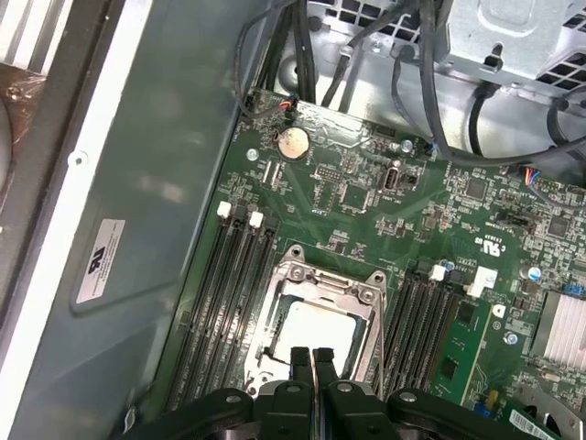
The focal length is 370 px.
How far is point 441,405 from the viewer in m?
0.102

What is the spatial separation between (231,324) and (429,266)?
0.424ft

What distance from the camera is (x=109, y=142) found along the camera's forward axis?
0.303 ft

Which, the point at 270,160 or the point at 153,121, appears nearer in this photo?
the point at 153,121

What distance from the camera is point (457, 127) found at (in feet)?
0.822

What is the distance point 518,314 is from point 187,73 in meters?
0.239

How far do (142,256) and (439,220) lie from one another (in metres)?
0.180

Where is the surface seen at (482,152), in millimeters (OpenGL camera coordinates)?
(133, 49, -249)

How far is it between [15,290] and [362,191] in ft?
0.627

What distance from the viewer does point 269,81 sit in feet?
0.830

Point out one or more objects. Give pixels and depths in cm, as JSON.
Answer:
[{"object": "drive cage", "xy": [513, 38], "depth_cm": 15.6}, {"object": "green circuit board", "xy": [366, 203], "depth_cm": 23.7}]

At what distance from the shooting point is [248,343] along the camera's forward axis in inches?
9.17

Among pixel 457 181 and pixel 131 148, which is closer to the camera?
pixel 131 148

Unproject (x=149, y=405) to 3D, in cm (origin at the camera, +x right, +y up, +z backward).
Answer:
(-9.1, -11.7, -23.3)

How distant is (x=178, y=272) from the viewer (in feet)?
0.735

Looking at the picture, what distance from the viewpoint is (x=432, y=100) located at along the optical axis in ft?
0.606

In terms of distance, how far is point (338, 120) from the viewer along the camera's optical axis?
0.783 ft
